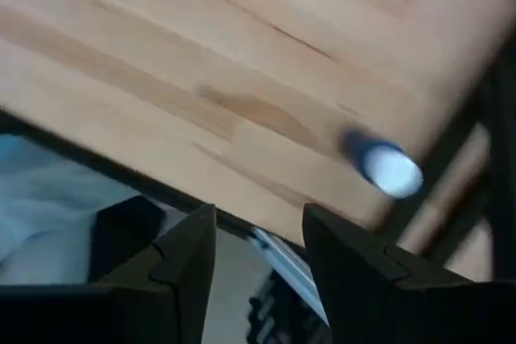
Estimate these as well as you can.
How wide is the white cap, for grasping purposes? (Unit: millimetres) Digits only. 40
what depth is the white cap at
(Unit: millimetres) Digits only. 213
